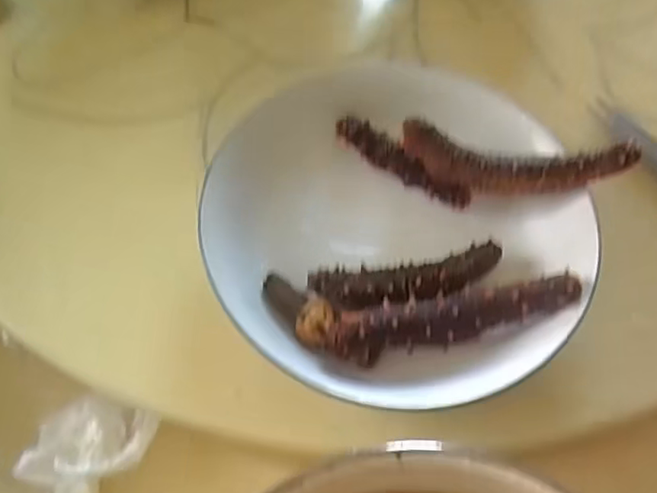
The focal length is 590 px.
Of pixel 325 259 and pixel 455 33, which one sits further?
pixel 455 33

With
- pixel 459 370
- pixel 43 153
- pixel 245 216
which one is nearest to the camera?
pixel 459 370

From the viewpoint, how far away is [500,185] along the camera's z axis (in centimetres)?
29.4

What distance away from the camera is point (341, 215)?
31.0cm

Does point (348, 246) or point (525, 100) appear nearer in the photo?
point (348, 246)

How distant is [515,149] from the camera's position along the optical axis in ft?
0.98

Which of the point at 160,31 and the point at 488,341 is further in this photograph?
the point at 160,31

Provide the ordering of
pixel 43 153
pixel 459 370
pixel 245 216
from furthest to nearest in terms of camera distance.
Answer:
pixel 43 153 > pixel 245 216 > pixel 459 370

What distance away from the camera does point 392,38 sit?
39.4 centimetres

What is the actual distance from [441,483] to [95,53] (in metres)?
0.33

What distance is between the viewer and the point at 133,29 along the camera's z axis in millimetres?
393

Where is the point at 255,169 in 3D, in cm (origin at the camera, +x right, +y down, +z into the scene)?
(-3.7, -3.9, 30.2)

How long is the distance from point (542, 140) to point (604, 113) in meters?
0.09

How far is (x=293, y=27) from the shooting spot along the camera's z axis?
1.313ft

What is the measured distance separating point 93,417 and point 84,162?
14.2cm

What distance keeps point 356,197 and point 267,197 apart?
0.05m

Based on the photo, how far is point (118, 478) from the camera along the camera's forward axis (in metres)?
0.29

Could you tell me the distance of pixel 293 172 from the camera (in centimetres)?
31.0

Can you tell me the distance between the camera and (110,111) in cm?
35.8

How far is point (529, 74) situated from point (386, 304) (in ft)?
0.68

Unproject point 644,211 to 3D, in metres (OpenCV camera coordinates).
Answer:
(0.168, -0.018, 0.315)

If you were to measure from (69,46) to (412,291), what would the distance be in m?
0.28

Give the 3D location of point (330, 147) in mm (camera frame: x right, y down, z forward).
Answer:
(1, -53, 320)
